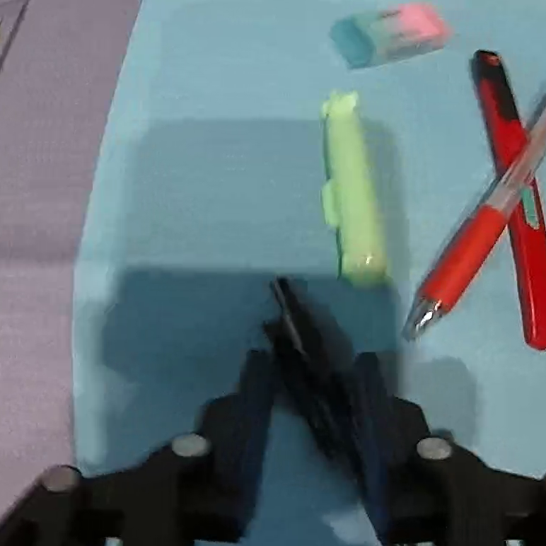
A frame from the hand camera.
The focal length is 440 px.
Q1. To pick up the green tube, how wide is it across?
A1. 1.7 cm

Q2. How far from the camera would you say the green tube is?
A2. 13.1 cm

Q3. How far off is the red pen @ (478, 236) from whoever took this picture?
A3. 12.9 cm

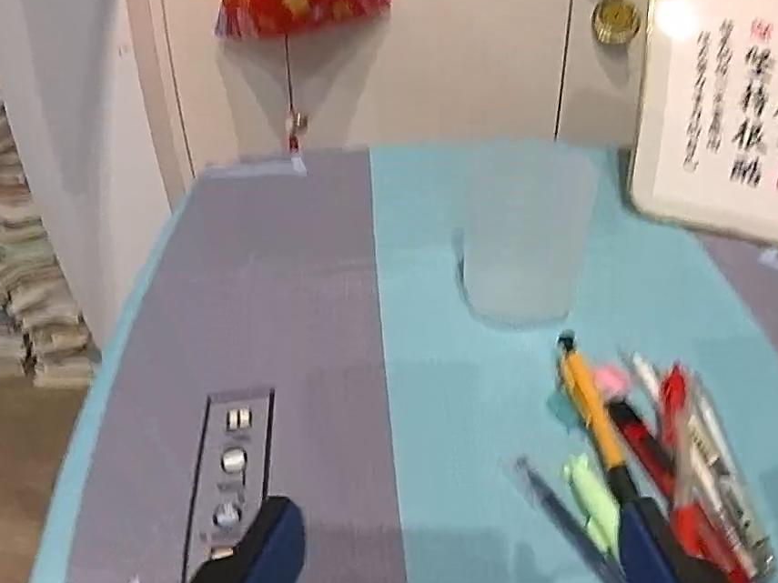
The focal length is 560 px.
Q4. To pick up the frosted plastic cup, how wide is it across?
A4. 6.8 cm

Q5. How far from the camera would you say the frosted plastic cup is?
A5. 26.8 cm

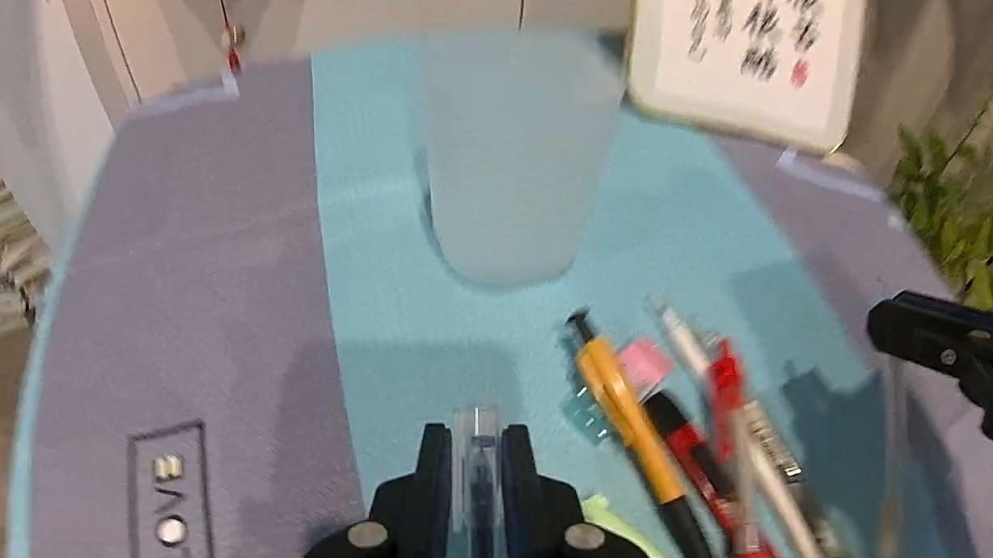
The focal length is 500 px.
Q6. How far from the camera would you say the frosted plastic cup is?
A6. 14.4 cm

